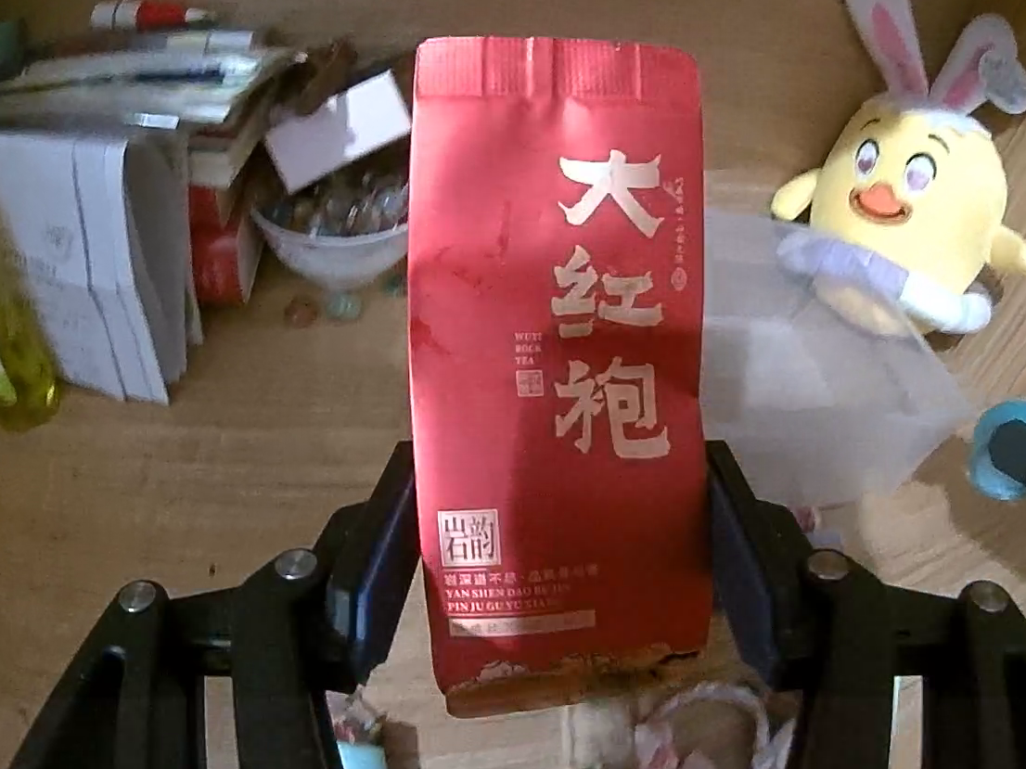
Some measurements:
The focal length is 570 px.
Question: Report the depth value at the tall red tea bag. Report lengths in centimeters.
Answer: 9.8cm

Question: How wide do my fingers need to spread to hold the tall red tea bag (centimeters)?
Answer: 5.2cm

